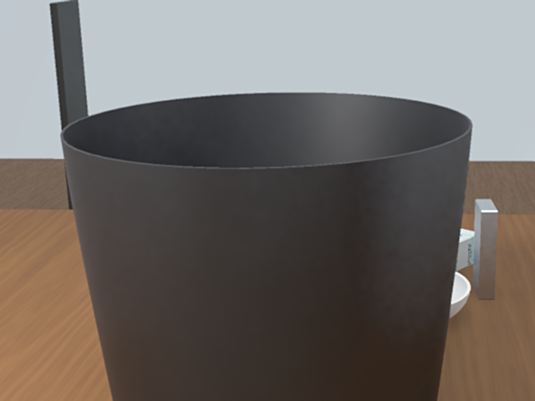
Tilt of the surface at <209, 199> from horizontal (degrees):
86 degrees
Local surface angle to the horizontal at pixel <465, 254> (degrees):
90 degrees
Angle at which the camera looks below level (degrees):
15 degrees
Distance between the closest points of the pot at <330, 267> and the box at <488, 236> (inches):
6 in
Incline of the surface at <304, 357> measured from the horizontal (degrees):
84 degrees
